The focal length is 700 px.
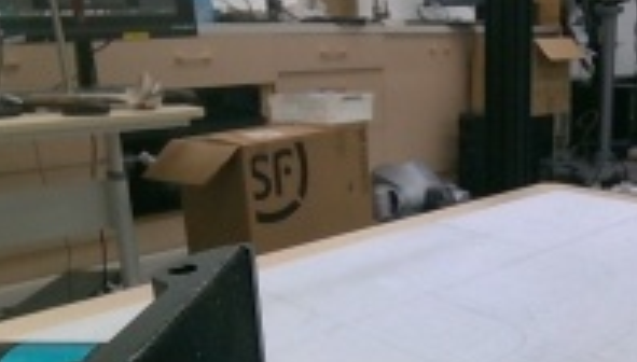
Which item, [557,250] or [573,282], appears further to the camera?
[557,250]

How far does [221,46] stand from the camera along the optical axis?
9.386 feet

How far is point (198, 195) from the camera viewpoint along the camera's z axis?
2046 millimetres

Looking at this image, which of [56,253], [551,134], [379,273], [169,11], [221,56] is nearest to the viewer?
[379,273]

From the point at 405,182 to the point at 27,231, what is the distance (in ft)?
4.304

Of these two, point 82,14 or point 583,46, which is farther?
point 583,46

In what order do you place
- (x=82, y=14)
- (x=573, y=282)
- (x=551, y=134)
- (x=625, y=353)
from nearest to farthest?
(x=625, y=353)
(x=573, y=282)
(x=82, y=14)
(x=551, y=134)

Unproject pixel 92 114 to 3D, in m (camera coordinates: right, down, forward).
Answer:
(-0.471, -0.136, 1.654)

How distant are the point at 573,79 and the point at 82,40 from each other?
2751mm

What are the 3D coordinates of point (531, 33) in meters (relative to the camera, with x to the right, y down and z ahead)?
(0.461, -0.320, 1.496)

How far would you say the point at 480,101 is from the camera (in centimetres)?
357.3

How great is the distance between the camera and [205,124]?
276.6 cm

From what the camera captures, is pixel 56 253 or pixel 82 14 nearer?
pixel 82 14

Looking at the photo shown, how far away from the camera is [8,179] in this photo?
243.9 centimetres

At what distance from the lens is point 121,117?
162.3cm

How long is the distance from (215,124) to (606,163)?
1.983 meters

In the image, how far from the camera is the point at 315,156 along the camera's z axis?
208.9 centimetres

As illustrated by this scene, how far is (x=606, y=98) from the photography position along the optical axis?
3.608 metres

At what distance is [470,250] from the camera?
0.548m

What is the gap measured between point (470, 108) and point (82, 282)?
2.036 m

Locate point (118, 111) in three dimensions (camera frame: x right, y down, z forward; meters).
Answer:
(-0.432, -0.149, 1.707)

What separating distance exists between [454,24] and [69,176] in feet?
6.411

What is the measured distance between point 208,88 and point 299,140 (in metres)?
0.925
